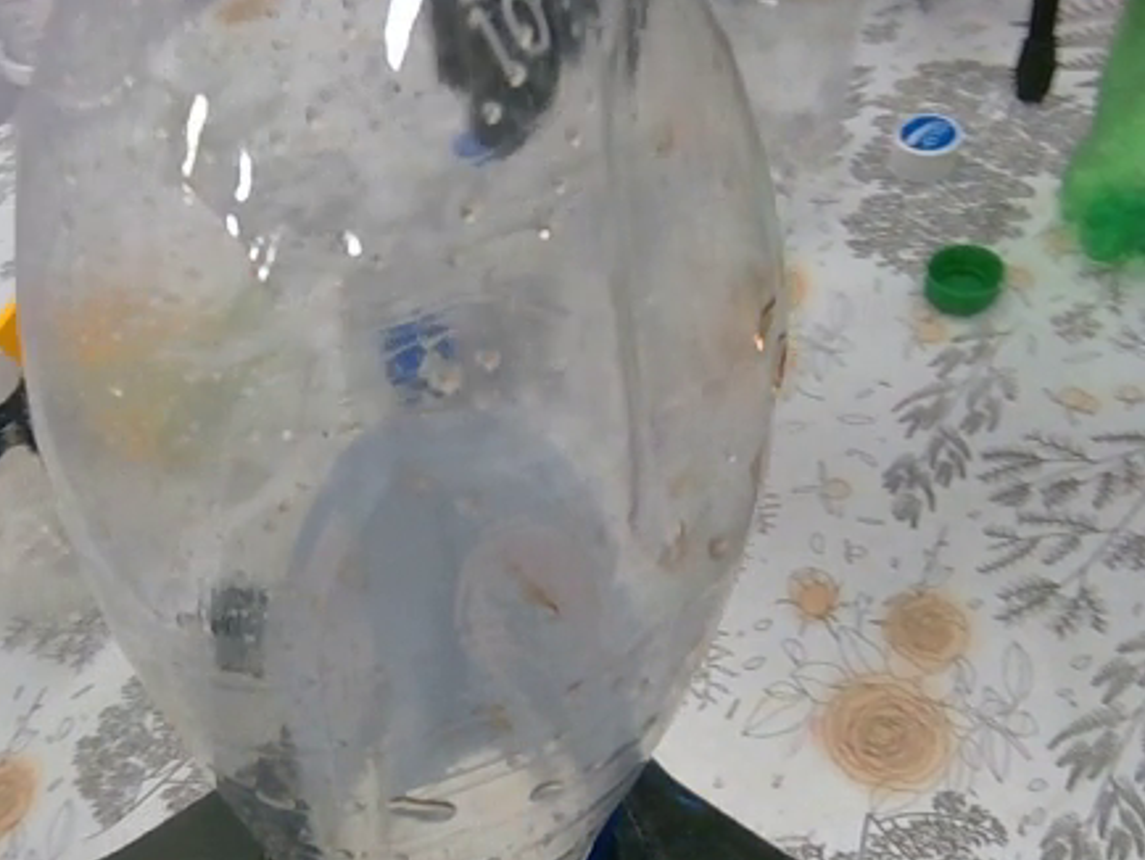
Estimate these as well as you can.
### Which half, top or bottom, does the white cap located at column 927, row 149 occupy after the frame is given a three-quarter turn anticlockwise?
Bottom.

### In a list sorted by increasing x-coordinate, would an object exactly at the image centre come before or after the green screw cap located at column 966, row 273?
Before.

